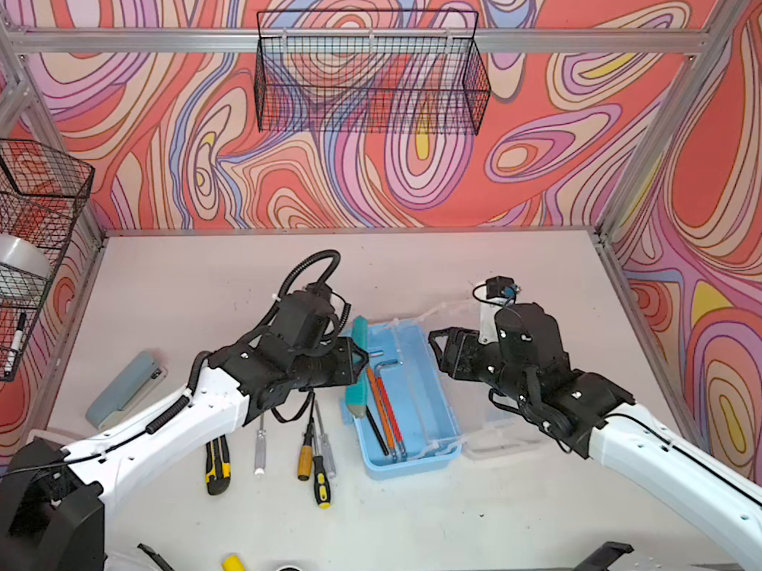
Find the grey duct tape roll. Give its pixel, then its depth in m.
(15, 250), 0.751 m
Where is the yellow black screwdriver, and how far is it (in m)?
(322, 483), 0.851 m
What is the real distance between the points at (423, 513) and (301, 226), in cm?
69.3
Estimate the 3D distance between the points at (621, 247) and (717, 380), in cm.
39.6
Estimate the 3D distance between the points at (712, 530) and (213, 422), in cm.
46.6
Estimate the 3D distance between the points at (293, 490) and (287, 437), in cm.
9.7
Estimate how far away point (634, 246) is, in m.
1.18
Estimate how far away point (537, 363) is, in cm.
60.2
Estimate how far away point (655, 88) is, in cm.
101.2
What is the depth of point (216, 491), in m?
0.85
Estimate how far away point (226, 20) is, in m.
0.92
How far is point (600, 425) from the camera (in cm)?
54.4
